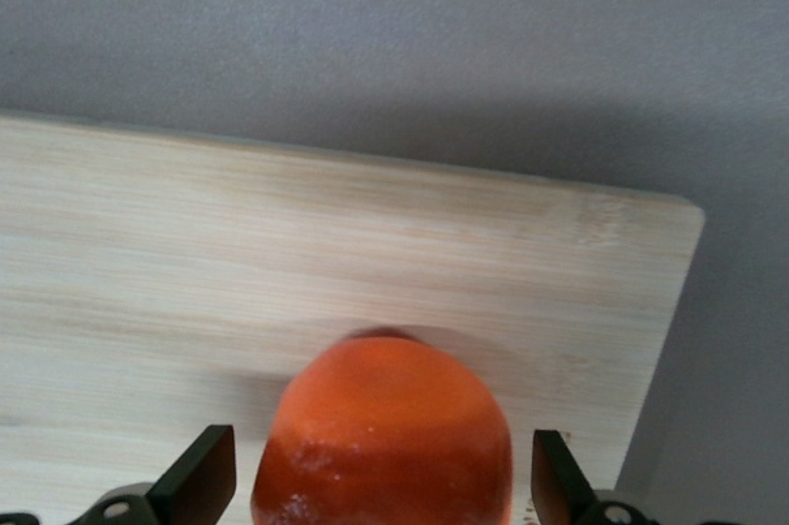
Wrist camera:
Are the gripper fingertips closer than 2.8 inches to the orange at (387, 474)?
Yes
